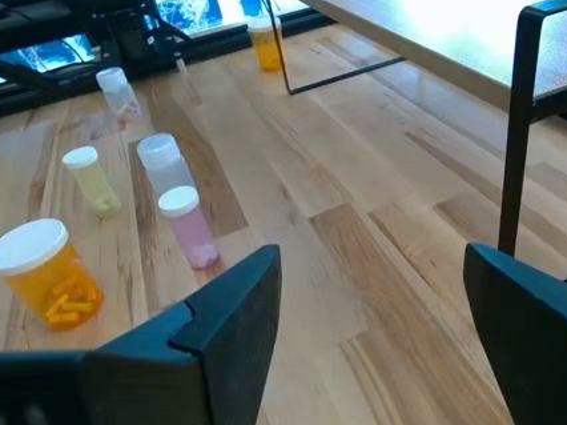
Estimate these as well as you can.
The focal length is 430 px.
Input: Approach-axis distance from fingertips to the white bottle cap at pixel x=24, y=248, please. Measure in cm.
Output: Around 13.8 cm.
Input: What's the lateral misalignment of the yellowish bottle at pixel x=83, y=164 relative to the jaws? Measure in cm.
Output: 22.6 cm to the left.
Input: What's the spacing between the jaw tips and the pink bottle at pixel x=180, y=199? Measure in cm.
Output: Around 22.0 cm.
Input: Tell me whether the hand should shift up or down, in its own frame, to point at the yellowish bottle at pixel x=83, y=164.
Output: Down.
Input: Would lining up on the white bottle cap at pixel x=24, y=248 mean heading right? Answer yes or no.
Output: No.
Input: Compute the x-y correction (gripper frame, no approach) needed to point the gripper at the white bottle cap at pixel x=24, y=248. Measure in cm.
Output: 20.5 cm to the left, then 7.1 cm down.
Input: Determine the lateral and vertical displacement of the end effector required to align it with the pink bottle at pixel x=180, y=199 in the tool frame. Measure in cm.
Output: 11.9 cm to the left, then 5.4 cm down.
